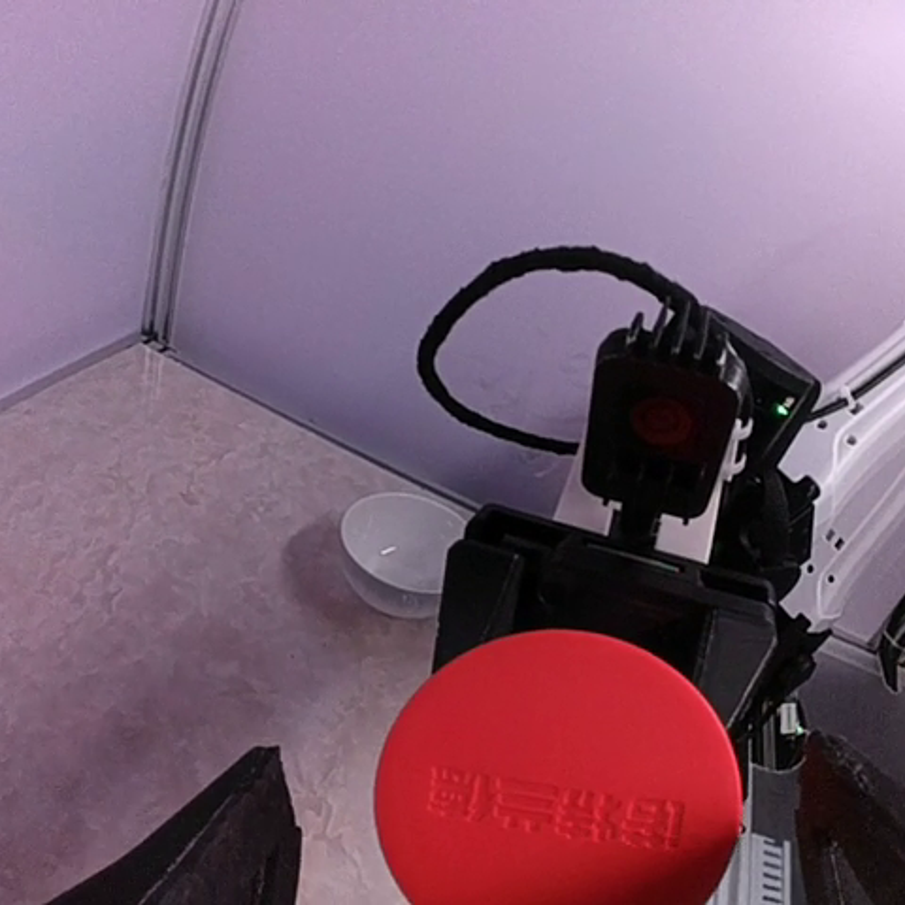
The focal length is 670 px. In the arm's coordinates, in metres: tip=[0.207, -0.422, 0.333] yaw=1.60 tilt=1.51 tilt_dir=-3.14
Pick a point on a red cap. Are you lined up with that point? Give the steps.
Red cap: at (559, 772)
Spot straight below the gripper: (545, 783)
Error right in the image: about -0.003 m
Error up in the image: about -0.007 m
Image right, in the arm's axes = (cos(yaw), sin(yaw)) = (cos(1.60), sin(1.60)) = (-0.029, 1.000)
Image up, in the arm's axes = (-sin(yaw), cos(yaw)) = (-1.000, -0.029)
Move = error right * image right + error up * image up = -0.003 * (-0.029, 1.000) + (-0.007) * (-1.000, -0.029) = (0.007, -0.003) m
Target = tip + move = (0.207, -0.422) + (0.007, -0.003) = (0.214, -0.425) m
Distance to move = sqrt(0.007^2 + (-0.003)^2) = 0.008 m
Lined up (within 0.02 m)? 0.008 < 0.02, so yes
